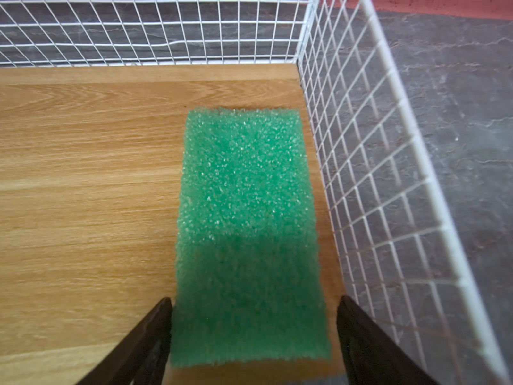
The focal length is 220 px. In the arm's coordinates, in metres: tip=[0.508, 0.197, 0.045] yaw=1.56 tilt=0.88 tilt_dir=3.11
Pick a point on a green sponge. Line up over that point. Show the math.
Green sponge: pixel (248, 313)
Where the gripper would land: (250, 310)
Error right in the image: about -0.001 m
Error up in the image: about 0.000 m
Image right, in the arm's axes = (cos(yaw), sin(yaw)) = (cos(1.56), sin(1.56)) = (0.011, 1.000)
Image up, in the arm's axes = (-sin(yaw), cos(yaw)) = (-1.000, 0.011)
Move = error right * image right + error up * image up = -0.001 * (0.011, 1.000) + 0.000 * (-1.000, 0.011) = (0.000, -0.001) m
Target = tip + move = (0.508, 0.197) + (0.000, -0.001) = (0.508, 0.196) m
Distance to move = sqrt(0.000^2 + (-0.001)^2) = 0.001 m
Lined up to begin with (within 0.02 m)? 0.001 < 0.02, so yes
